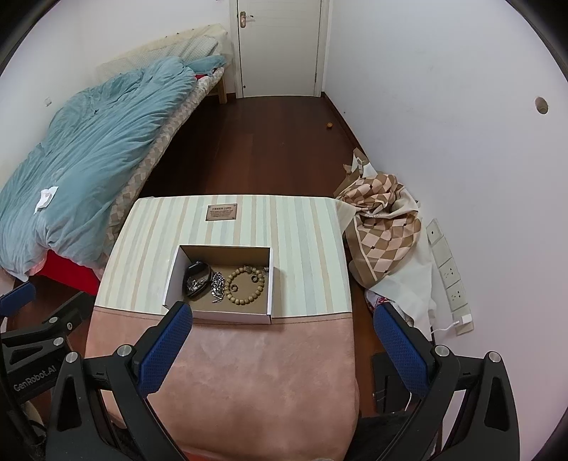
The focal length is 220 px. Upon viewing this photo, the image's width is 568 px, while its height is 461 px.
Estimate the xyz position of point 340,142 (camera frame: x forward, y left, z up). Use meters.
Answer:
(1.499, -0.443, 0.746)

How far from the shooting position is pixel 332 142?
4.912ft

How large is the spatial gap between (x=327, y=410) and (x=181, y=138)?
1925 mm

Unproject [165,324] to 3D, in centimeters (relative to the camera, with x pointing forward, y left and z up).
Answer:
(8.3, 5.2, -3.7)

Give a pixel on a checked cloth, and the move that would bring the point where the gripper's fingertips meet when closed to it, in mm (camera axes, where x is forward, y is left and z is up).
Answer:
[383,226], offset (671, -399, 94)

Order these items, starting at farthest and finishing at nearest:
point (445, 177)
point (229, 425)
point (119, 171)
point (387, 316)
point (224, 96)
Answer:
point (224, 96) → point (445, 177) → point (119, 171) → point (229, 425) → point (387, 316)

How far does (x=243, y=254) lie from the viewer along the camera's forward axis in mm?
398

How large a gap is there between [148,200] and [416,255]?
3.101ft

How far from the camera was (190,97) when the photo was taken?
1020 millimetres

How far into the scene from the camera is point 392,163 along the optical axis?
38.23 inches

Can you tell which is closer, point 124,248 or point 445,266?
point 124,248

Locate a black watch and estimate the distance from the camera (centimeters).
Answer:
(197, 278), 41.5 centimeters

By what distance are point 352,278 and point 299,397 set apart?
26.20 inches

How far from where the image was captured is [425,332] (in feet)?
1.934

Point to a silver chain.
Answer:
(217, 286)

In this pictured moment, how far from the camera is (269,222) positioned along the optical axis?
0.497 m

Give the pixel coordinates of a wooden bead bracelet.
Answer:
(245, 286)

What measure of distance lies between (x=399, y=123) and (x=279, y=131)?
983 millimetres

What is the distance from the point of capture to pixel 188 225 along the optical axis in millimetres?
490

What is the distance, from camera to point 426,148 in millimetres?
681

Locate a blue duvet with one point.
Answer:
(88, 151)

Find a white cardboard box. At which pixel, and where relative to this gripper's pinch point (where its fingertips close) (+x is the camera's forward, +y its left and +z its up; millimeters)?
(170, 281), offset (211, 194, -32)

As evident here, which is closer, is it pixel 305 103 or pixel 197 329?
pixel 197 329
